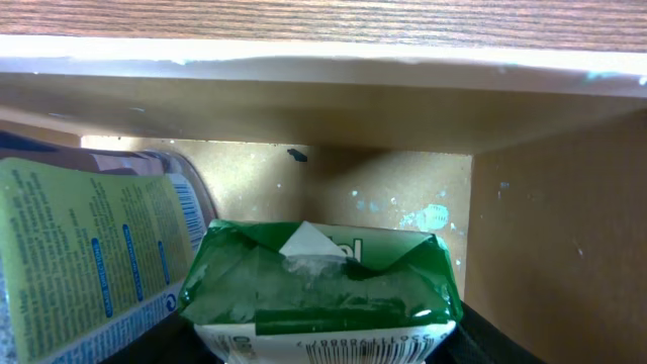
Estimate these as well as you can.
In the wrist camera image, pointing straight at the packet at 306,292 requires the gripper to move up.
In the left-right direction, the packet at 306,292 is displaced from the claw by 2 mm left.
